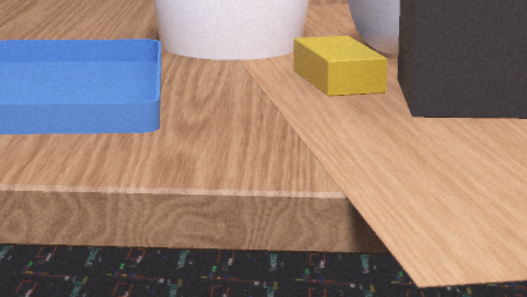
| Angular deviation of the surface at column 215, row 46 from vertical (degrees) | 11 |
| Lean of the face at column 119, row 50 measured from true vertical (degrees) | 0 |
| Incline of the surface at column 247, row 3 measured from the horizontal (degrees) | 85 |
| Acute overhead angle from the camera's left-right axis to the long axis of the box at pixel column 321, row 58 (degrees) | 74 |
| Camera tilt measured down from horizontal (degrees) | 17 |
